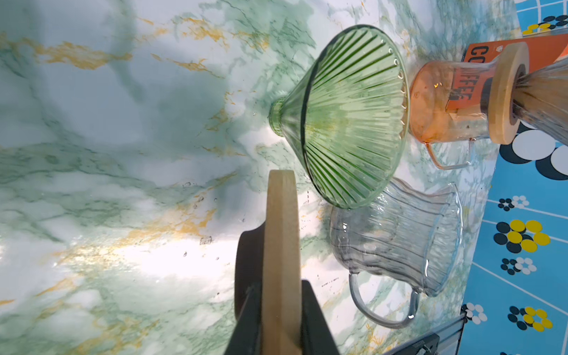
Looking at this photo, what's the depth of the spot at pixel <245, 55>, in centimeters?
Around 16.4 centimeters.
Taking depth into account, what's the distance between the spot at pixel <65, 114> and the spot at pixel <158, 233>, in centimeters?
Around 8.0 centimeters, point to point.
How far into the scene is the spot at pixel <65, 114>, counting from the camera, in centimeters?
11.5 centimeters from the camera.
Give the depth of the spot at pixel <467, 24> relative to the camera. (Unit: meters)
Depth: 0.383 meters.
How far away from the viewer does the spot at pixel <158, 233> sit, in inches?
Estimated at 6.1 inches.
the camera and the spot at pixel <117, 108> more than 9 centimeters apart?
Yep
